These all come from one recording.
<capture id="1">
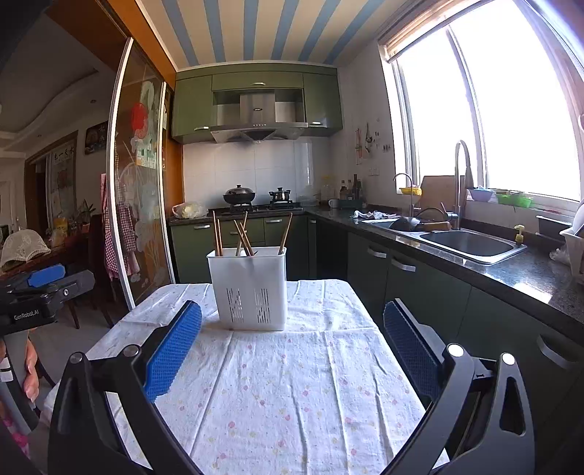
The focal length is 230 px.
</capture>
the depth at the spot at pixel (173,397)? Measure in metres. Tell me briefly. Roughly 0.24 m.
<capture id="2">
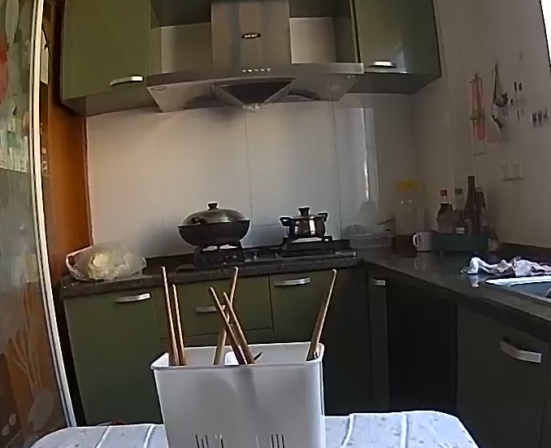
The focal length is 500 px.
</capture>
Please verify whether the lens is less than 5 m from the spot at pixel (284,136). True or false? true
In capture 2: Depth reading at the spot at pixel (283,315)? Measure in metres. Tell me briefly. 2.03 m, roughly.
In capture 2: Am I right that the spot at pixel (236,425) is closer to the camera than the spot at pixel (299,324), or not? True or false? true
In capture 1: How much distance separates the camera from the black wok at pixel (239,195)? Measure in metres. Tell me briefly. 2.08 m or so.
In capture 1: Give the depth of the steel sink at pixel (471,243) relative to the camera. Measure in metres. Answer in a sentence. I'd say 0.77 m.
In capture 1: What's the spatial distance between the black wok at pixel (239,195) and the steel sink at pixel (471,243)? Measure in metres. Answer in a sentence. My estimate is 1.89 m.
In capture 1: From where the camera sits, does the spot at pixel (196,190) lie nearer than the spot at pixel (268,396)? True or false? false
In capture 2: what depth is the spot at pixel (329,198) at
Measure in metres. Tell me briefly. 2.61 m.
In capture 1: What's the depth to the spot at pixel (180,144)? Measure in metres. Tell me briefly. About 2.17 m from the camera.
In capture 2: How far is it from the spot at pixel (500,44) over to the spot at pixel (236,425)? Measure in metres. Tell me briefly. Best guess: 1.94 m.
